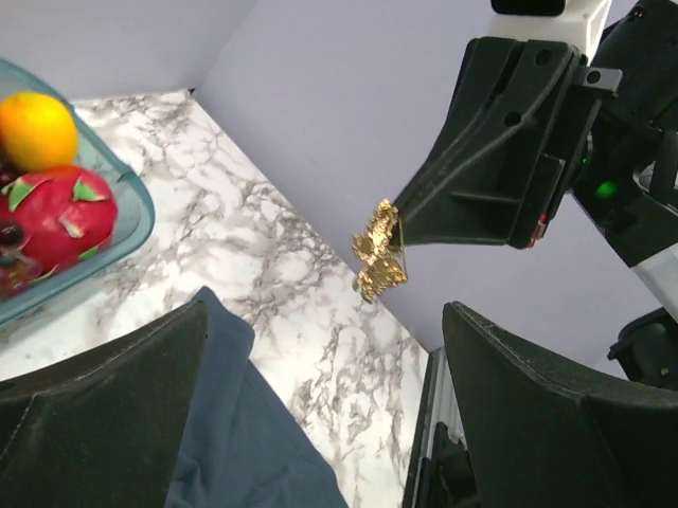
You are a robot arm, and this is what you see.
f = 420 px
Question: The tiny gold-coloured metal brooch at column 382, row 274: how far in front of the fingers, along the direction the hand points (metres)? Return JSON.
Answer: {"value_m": 0.029}

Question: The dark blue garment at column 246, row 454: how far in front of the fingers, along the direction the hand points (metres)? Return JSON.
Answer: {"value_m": 0.042}

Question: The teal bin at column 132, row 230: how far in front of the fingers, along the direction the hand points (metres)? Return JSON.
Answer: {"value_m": 0.204}

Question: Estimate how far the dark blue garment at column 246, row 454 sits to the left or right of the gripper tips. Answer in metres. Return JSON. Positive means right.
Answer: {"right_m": -0.096}

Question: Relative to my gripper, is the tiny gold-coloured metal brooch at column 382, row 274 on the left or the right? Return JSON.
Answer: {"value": "right"}

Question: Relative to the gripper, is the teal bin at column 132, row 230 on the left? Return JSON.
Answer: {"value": true}

